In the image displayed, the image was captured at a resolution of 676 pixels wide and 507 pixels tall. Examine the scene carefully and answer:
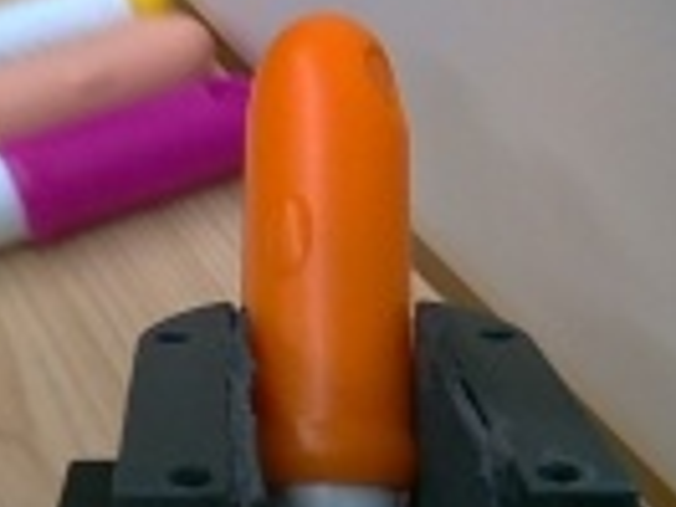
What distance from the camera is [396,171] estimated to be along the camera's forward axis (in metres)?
0.111

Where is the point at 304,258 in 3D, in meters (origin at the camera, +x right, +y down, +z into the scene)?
(-0.003, 0.001, 0.103)

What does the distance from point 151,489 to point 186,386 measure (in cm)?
1.6

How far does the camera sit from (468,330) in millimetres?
101

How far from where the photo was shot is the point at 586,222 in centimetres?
13.8

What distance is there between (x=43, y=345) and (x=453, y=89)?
0.072m

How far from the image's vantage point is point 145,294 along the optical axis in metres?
0.176

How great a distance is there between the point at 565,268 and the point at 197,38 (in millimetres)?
83

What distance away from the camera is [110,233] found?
7.19 inches

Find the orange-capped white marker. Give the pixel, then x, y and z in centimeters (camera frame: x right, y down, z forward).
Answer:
(330, 253), at (-0.1, 0.0, 10.2)

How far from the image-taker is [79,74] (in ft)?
0.609

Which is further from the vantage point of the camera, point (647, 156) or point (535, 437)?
point (647, 156)

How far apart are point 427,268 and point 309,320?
0.276ft

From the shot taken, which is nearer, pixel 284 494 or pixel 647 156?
pixel 284 494

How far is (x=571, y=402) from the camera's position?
8.8 cm

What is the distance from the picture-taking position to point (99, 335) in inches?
6.66

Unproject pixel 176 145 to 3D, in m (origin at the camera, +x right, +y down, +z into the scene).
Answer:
(-0.026, -0.017, 0.179)

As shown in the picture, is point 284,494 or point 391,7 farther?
point 391,7
